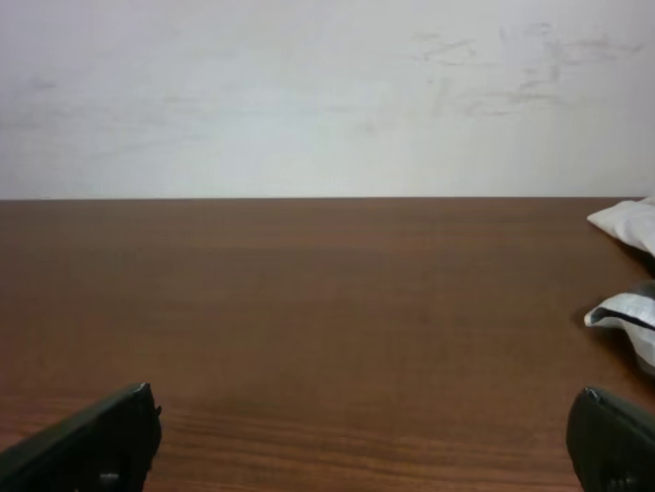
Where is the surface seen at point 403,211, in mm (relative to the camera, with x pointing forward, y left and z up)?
(584, -102, 46)

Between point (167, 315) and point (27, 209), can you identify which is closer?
point (167, 315)

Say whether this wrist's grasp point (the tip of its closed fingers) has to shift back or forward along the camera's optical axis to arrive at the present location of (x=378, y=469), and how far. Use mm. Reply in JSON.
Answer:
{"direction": "forward", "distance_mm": 173}

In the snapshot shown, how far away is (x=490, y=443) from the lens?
27.2 cm

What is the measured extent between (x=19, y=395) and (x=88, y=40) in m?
0.47

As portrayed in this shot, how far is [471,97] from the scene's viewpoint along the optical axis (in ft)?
1.80

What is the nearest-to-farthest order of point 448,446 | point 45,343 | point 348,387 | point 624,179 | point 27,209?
point 448,446 < point 348,387 < point 45,343 < point 624,179 < point 27,209

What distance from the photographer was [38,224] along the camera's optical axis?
25.93 inches

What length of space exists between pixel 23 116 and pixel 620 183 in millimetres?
848

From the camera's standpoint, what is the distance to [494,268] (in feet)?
1.46

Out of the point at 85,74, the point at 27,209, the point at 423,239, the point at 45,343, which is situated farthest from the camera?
the point at 27,209

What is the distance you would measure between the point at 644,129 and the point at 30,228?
83.0 cm

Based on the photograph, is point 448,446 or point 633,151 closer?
point 448,446

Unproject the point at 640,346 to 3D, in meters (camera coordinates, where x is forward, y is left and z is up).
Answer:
(0.294, -0.221, -0.071)

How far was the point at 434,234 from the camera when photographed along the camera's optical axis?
0.52m

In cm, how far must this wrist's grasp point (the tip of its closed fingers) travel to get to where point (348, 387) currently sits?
24.4

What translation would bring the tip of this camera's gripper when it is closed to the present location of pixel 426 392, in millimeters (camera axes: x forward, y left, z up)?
(220, -64, -71)

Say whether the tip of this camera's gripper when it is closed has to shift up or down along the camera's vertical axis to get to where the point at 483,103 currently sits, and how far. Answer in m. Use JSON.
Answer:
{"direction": "up", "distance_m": 0.216}

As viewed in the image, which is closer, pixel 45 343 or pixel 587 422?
pixel 587 422

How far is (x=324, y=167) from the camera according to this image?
62.7cm

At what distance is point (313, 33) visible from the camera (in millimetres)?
549

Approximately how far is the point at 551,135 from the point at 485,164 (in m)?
0.09

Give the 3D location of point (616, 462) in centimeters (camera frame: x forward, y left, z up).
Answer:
(7.5, -5.2, -3.9)

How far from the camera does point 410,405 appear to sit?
0.31m

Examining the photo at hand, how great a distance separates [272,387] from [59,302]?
0.901ft

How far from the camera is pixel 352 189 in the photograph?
0.63 metres

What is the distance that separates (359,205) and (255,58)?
23.4 centimetres
